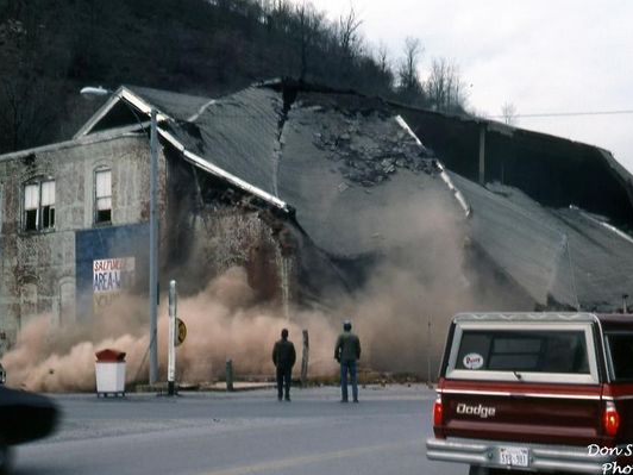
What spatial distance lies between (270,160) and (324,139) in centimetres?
292

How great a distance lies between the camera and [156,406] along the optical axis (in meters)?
25.5

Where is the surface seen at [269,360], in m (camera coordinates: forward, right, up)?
(36.60, -1.57, -4.10)

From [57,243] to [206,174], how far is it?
8.03 metres

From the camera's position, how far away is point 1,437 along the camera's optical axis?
43.6 ft

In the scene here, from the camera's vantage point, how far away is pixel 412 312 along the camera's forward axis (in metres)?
40.0

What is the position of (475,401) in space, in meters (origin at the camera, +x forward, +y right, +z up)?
(11.00, 1.60, -1.65)

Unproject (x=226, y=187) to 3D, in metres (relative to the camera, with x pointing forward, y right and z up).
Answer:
(39.76, -3.27, 1.82)

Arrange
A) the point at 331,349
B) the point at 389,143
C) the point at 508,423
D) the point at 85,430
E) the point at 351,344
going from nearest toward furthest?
the point at 508,423
the point at 85,430
the point at 351,344
the point at 331,349
the point at 389,143

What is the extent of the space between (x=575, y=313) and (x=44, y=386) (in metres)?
30.5

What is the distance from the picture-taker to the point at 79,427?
19882 mm

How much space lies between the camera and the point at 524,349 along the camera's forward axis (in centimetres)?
1101

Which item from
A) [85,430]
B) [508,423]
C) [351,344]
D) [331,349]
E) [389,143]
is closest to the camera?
[508,423]

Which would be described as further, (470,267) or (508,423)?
(470,267)

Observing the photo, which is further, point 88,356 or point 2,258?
point 2,258

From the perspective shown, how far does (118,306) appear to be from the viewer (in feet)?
133

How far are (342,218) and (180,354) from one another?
8.28m

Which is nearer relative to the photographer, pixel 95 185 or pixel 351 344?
pixel 351 344

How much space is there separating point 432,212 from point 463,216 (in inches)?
46.8

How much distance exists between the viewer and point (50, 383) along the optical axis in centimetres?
3845

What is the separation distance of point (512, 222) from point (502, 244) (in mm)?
3910

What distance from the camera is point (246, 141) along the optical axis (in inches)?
1693

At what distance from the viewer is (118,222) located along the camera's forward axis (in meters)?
41.8
